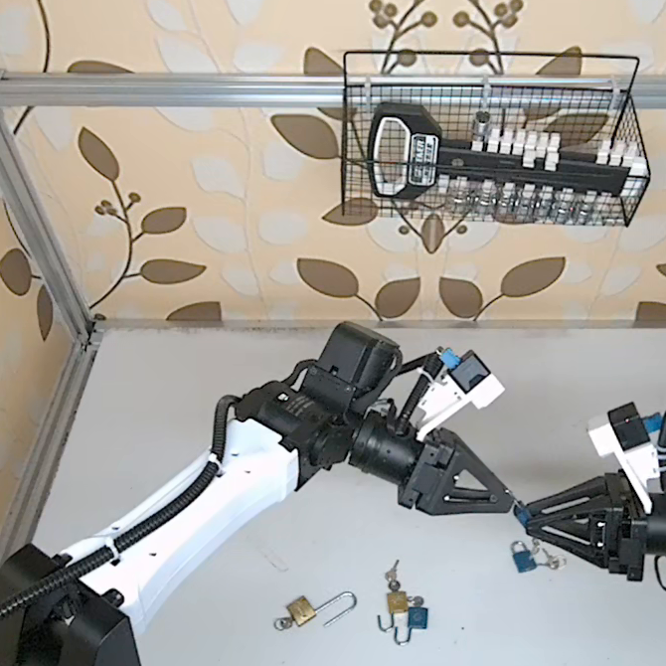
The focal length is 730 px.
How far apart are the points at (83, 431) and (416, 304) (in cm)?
57.2
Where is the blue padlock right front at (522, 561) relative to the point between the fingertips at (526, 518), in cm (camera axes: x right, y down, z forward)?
4.4, 9.7, 25.7
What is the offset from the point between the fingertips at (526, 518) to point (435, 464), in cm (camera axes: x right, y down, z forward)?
-8.9, -5.5, -4.6
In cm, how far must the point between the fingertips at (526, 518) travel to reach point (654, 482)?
12.1
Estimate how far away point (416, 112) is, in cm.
83.0
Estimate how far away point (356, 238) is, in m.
1.140
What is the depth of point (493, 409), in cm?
66.1
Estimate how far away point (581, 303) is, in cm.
123.4
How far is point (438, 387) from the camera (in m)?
0.669
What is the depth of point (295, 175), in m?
1.029
